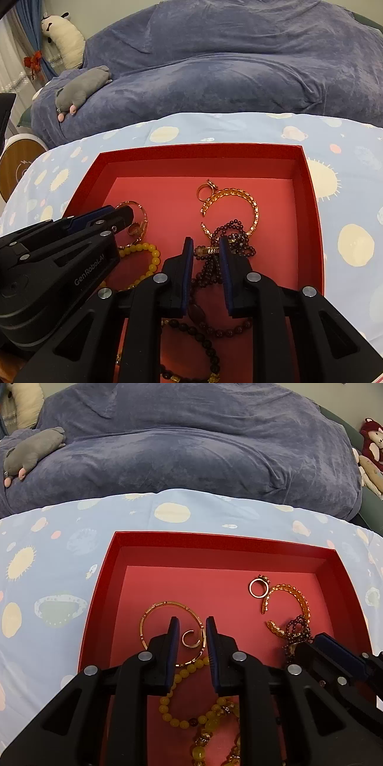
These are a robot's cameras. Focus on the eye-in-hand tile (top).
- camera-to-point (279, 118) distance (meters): 0.259
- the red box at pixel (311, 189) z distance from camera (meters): 0.117
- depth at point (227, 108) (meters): 0.658
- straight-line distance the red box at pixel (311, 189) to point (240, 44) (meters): 1.020
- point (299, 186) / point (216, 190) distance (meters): 0.087
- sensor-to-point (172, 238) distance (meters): 0.175
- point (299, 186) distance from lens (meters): 0.150
